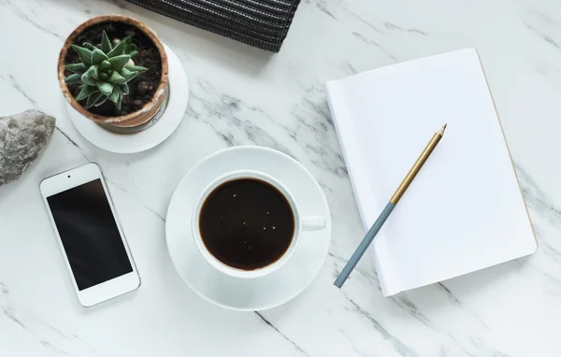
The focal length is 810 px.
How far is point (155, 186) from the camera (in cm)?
76.2
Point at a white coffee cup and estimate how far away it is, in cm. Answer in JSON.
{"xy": [294, 240], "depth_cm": 70.1}
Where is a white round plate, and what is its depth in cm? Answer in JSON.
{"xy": [257, 286], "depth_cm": 74.4}
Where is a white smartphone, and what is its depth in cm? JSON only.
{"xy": [89, 234], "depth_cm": 76.0}
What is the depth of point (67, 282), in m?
0.764
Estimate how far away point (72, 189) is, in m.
0.759
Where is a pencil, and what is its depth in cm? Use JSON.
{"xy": [388, 208], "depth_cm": 73.5}
